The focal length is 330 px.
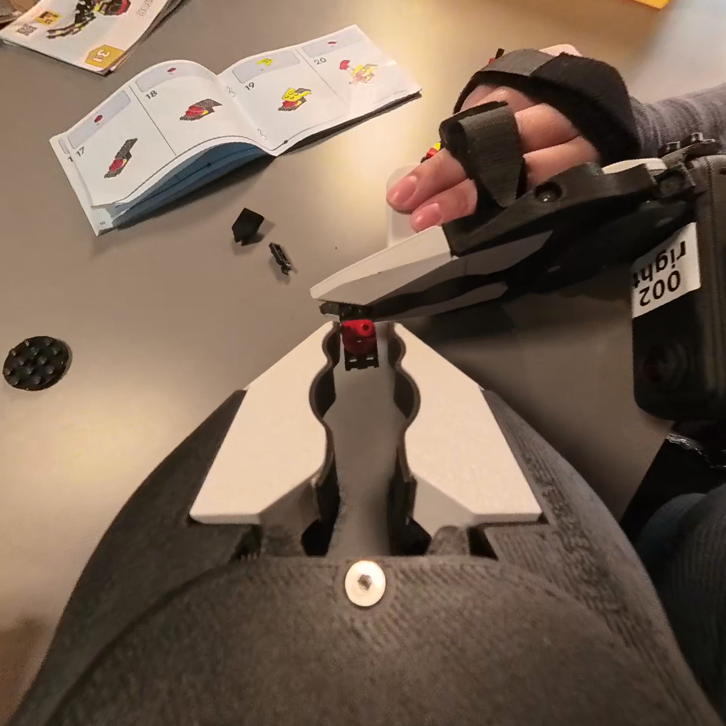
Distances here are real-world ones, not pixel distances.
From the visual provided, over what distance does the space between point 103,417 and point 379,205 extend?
216 millimetres

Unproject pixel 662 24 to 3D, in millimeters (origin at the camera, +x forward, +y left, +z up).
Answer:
(300, -281, 318)

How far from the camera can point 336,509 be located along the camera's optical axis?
0.550 feet

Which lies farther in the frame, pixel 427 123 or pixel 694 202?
pixel 427 123

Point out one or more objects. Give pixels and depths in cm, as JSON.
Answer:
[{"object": "grey table", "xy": [147, 307], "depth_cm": 20.5}, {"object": "black slope brick", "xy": [247, 226], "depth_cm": 21.6}, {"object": "open instruction booklet", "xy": [231, 129], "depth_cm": 22.5}, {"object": "black round plate", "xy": [36, 362], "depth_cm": 19.0}, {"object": "thin black plate", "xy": [345, 308], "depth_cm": 15.5}]

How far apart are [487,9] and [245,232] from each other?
0.33 meters

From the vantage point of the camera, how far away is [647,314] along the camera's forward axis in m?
0.15

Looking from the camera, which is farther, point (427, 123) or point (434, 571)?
point (427, 123)

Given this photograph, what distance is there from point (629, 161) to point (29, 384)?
1.007 feet

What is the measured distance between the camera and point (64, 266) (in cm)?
21.3

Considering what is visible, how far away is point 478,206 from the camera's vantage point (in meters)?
0.13

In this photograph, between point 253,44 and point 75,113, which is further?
point 253,44

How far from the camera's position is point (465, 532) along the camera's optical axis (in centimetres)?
6.1

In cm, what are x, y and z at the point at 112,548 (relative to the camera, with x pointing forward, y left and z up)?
(5.9, 4.4, -3.3)

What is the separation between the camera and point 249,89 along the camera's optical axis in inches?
10.29

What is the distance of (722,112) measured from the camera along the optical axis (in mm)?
181

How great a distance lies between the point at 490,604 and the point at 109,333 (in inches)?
9.20

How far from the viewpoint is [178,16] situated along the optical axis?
295mm
